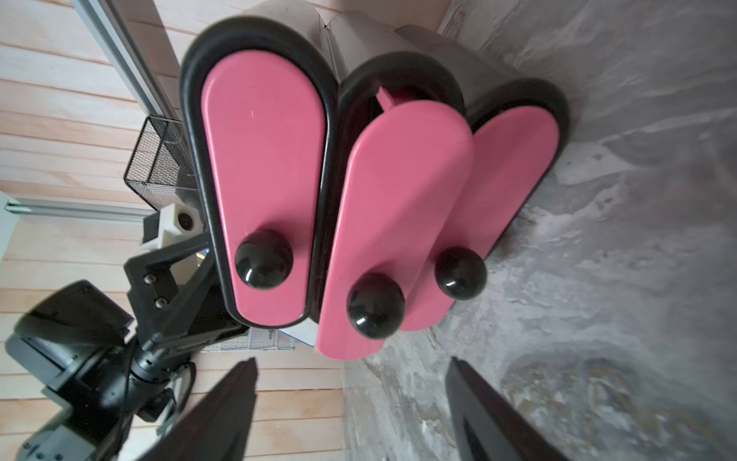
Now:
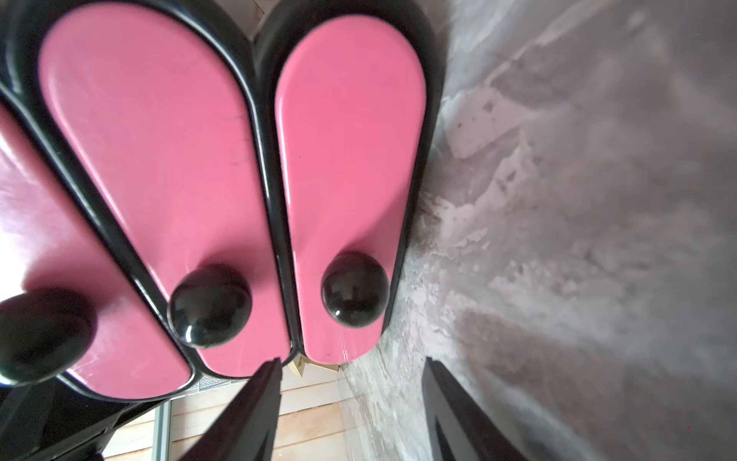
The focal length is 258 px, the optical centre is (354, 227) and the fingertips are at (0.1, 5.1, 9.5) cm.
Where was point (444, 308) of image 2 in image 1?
[526, 284]
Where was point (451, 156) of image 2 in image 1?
[555, 181]
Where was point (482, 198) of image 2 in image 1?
[580, 211]
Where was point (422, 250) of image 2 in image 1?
[510, 244]
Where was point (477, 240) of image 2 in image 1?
[570, 237]
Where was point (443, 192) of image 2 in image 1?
[542, 204]
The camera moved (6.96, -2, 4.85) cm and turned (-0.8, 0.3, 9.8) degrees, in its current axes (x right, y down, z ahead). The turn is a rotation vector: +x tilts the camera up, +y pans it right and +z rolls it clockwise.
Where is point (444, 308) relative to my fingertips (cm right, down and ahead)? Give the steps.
Match in image 1: (526, 284)
Lens distortion: small
Corrected for the turn = (526, 284) rotated by (0.8, -0.3, -9.8) degrees = (531, 250)
Disparity in x = 531 - 444 = 87 px
Pixels from centre = 531 - 354 = 177 px
Depth = (focal length * move right - pixels from centre * move ahead) / disparity = (258 * 6.96 - 177 * 4.85) / 87 = (1795.68 - 858.45) / 87 = 937.23 / 87 = 10.8 cm
Right of the camera ≈ 3.8 cm
Down from the camera ≈ 3.2 cm
From the fingertips = (right, down, depth) - fingertips = (3.8, 3.2, 10.8) - (0.1, 5.1, 9.5) = (3.7, -1.9, 1.3) cm
Between the fingers? no
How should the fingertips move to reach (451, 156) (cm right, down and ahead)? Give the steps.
Match in image 1: (555, 181)
Lens distortion: small
Corrected for the turn = (555, 181) rotated by (0.8, -0.3, -9.8) degrees = (542, 144)
Disparity in x = 542 - 451 = 91 px
Pixels from centre = 542 - 354 = 188 px
Depth = (focal length * move right - pixels from centre * move ahead) / disparity = (258 * 6.96 - 188 * 4.85) / 91 = (1795.68 - 911.8) / 91 = 883.88 / 91 = 9.7 cm
Right of the camera ≈ 3.7 cm
Down from the camera ≈ -2.5 cm
From the fingertips = (right, down, depth) - fingertips = (3.7, -2.5, 9.7) - (0.1, 5.1, 9.5) = (3.6, -7.6, 0.2) cm
Between the fingers? no
